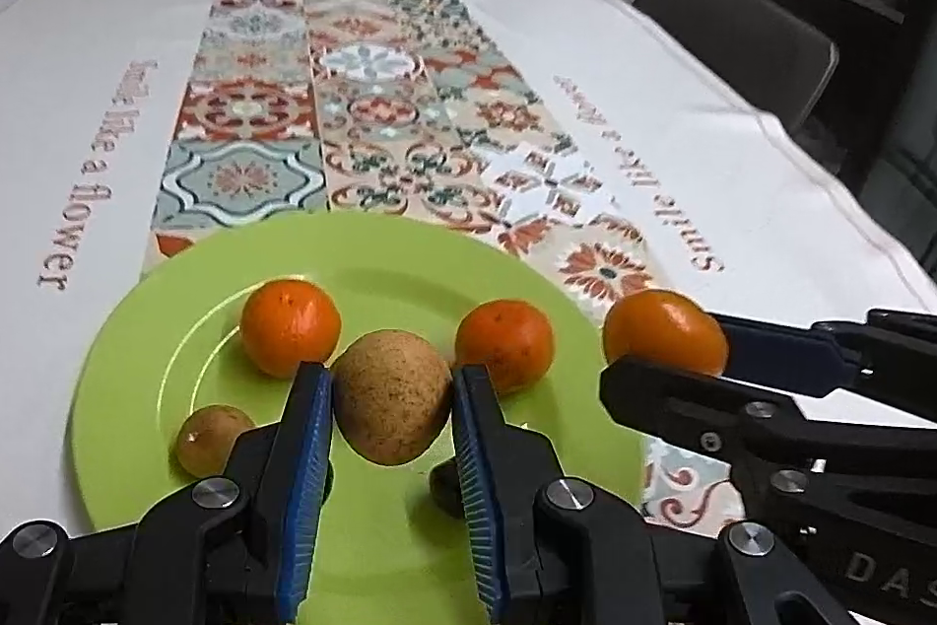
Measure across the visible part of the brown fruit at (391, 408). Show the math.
Actual size ≈ 2.6 cm
Edges: (391, 330), (391, 464)
Size in pixels = 464 - 330 = 134 px
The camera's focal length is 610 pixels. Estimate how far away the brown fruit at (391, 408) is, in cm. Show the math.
Distance = focal length × actual size / size in pixels = 610 × 2.6 / 134 = 11.8 cm
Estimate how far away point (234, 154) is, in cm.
37.2
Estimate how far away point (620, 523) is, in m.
0.068
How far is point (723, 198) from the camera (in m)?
0.410
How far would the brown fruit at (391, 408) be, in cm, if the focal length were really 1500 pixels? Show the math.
Distance = focal length × actual size / size in pixels = 1500 × 2.6 / 134 = 29.1 cm
